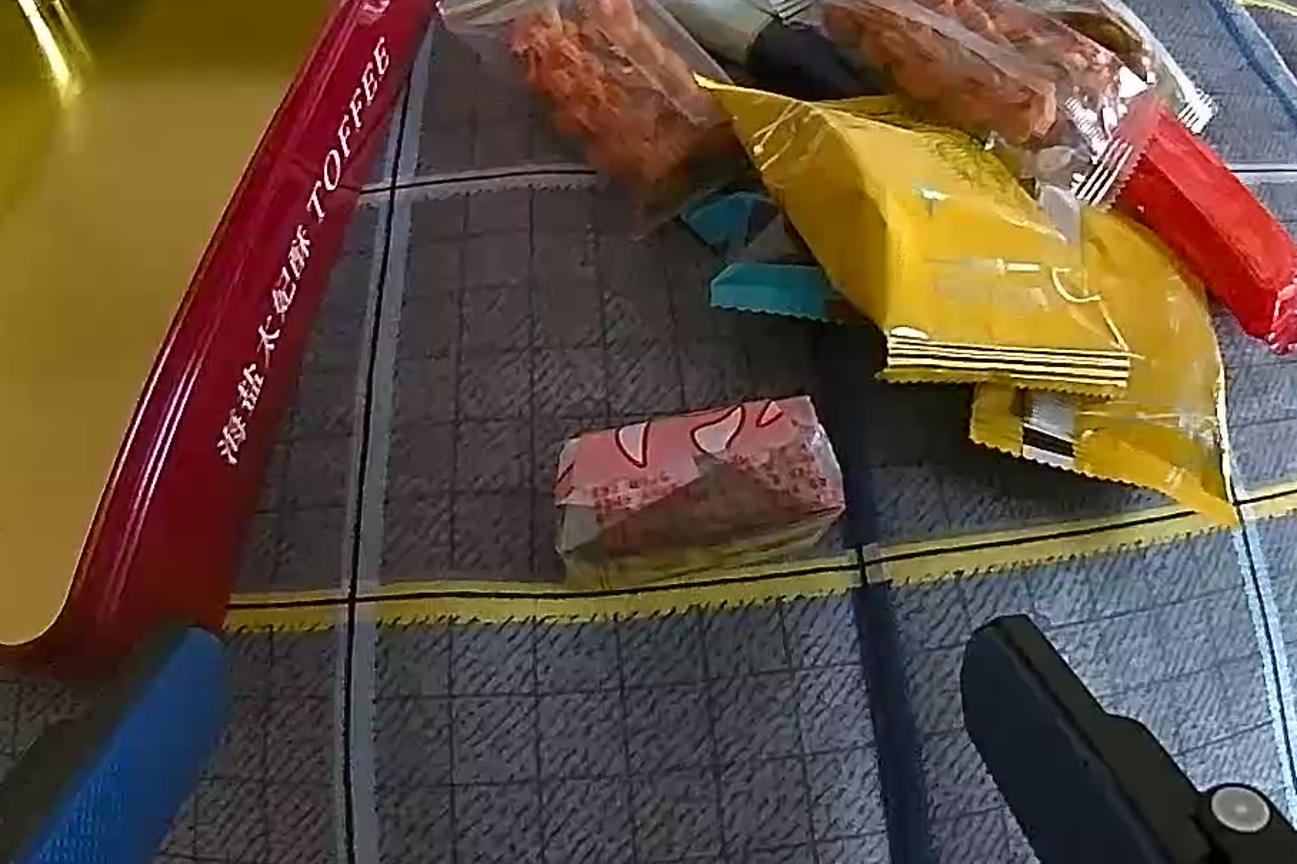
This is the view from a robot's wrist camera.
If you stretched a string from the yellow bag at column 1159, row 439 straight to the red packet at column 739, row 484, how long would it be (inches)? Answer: 4.0 inches
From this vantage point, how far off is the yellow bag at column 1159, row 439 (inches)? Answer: 6.5 inches
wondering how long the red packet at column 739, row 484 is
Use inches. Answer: 1.9 inches
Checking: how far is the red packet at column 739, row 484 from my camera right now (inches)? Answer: 5.8 inches
